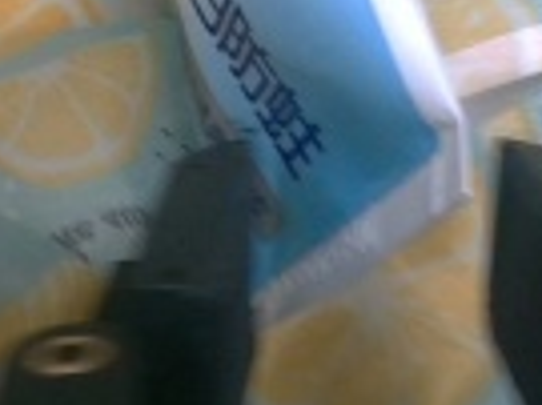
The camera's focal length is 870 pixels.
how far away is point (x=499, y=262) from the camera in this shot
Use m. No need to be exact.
Approx. 0.09m
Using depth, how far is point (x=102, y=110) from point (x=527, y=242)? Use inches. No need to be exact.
Approx. 3in
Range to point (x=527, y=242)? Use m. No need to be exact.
Approx. 0.09m
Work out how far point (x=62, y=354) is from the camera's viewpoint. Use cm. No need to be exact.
Approx. 7cm
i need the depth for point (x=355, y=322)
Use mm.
Approx. 132mm
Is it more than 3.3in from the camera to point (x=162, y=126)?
Yes
